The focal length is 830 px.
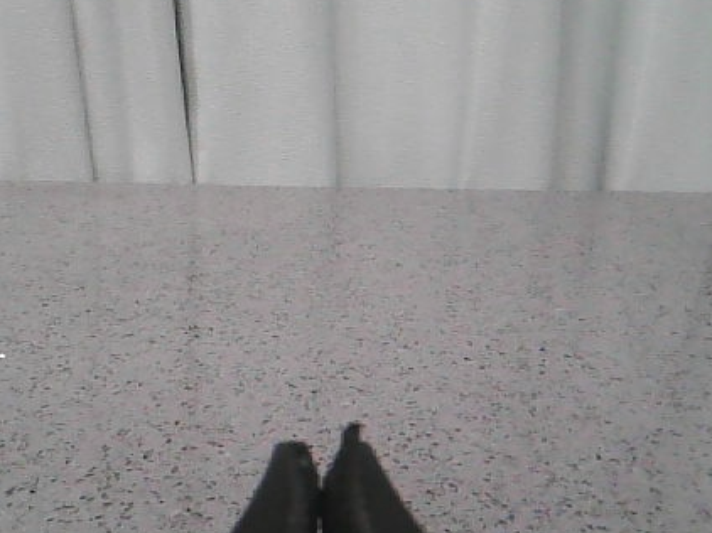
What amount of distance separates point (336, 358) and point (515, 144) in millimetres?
298

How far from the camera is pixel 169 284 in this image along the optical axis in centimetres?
42.9

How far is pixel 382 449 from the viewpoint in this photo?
29.5cm

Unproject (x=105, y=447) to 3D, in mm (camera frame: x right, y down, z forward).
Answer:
(-88, 64, 290)

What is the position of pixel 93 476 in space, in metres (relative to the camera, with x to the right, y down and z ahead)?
(-0.087, 0.070, 0.275)

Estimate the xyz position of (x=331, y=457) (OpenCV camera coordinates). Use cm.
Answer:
(-0.3, 2.5, 10.7)

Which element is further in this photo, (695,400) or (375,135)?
(375,135)

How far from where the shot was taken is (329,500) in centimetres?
9.7

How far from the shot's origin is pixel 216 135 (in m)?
0.587

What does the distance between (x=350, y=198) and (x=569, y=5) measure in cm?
19.9

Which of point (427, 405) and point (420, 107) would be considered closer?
point (427, 405)

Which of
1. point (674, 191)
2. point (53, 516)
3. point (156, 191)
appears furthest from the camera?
point (674, 191)

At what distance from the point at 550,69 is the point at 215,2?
233mm

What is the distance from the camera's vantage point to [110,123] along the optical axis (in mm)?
588

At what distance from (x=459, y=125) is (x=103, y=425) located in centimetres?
37.3

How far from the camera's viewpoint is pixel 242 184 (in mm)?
602

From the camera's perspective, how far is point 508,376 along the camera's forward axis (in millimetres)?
350

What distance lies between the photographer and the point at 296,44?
566 millimetres

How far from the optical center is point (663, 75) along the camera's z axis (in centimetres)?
58.6

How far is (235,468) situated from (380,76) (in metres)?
0.376

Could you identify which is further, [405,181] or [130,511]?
[405,181]

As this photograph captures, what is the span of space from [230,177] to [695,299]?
0.322 metres

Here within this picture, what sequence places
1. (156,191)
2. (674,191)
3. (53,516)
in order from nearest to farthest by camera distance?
(53,516)
(156,191)
(674,191)
